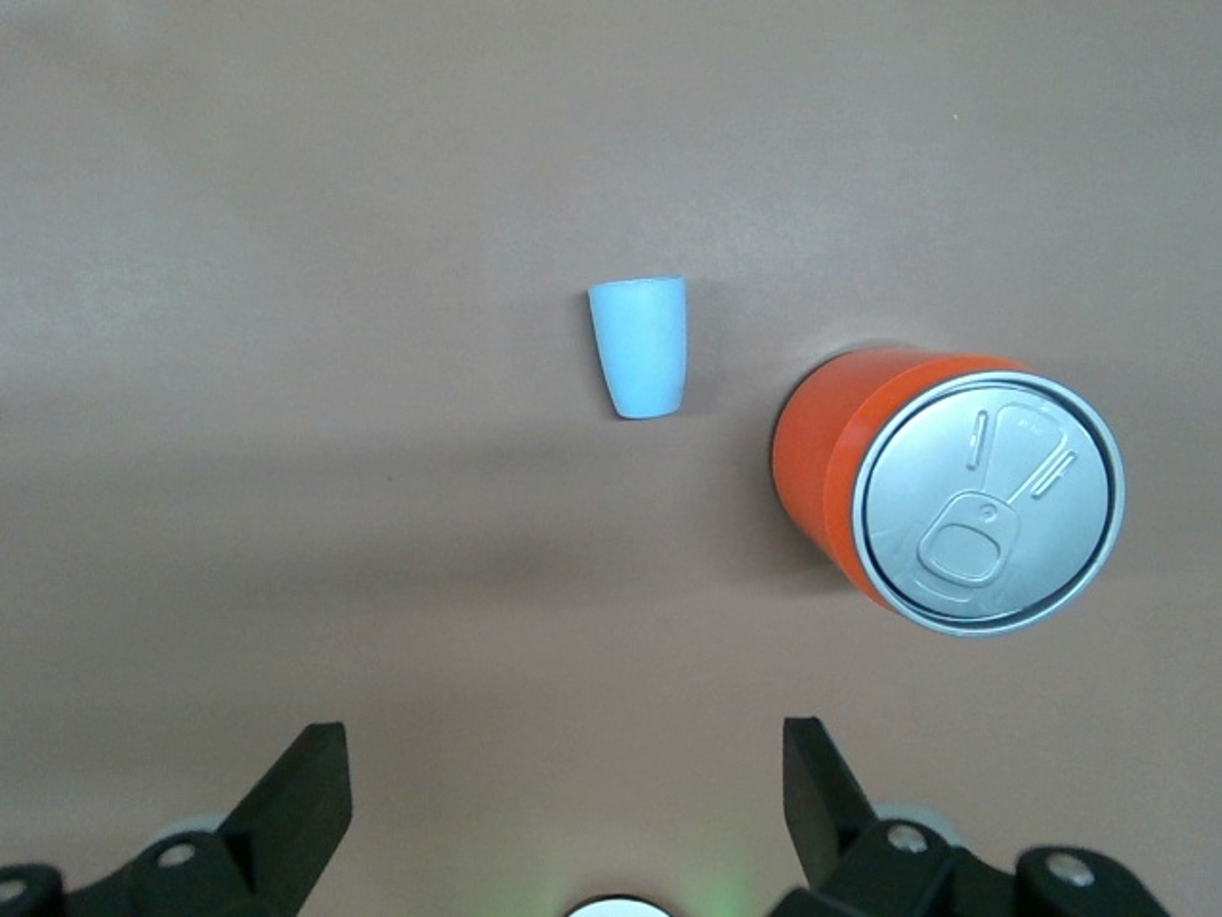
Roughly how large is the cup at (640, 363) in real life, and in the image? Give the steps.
Physical size ≈ 10.8 cm
Edges: (636, 280), (643, 417)
Apparent size = √((643 − 636)² + (417 − 280)²) = 137 px
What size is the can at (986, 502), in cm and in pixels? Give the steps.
Physical size ≈ 24.6 cm
Edges: (790, 399), (1103, 563)
Apparent size = √((1103 − 790)² + (563 − 399)²) = 353 px
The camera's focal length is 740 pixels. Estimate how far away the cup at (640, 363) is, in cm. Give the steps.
Distance = focal length × physical size / apparent size = 740 × 10.8 / 137 = 58.3 cm
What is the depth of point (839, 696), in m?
0.685
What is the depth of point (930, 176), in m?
0.599
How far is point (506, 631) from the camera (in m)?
0.678
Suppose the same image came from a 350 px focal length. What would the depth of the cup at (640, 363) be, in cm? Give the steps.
Distance = focal length × physical size / apparent size = 350 × 10.8 / 137 = 27.6 cm
